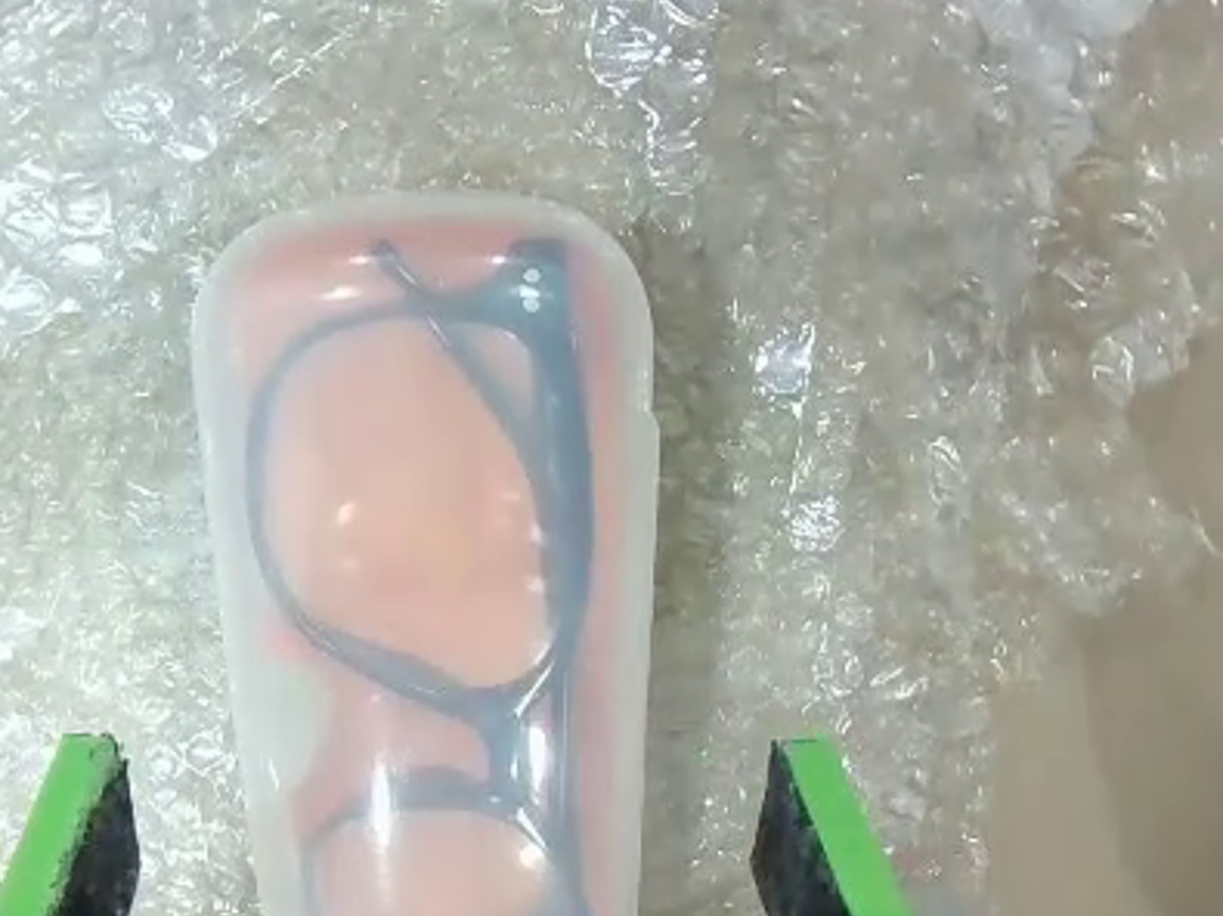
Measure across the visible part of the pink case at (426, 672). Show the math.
Actual size ≈ 6.6 cm
Endpoints: (232, 684), (649, 660)
Apparent size = √((649 - 232)² + (684 - 660)²) = 418 px
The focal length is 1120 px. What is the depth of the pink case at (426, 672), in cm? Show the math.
Depth = focal length · actual size / apparent size = 1120 · 6.6 / 418 = 17.7 cm
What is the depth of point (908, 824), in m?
0.176
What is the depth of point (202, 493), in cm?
17.8
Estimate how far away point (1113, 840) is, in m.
0.135
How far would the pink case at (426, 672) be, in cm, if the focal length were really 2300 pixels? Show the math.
Depth = focal length · actual size / apparent size = 2300 · 6.6 / 418 = 36.3 cm
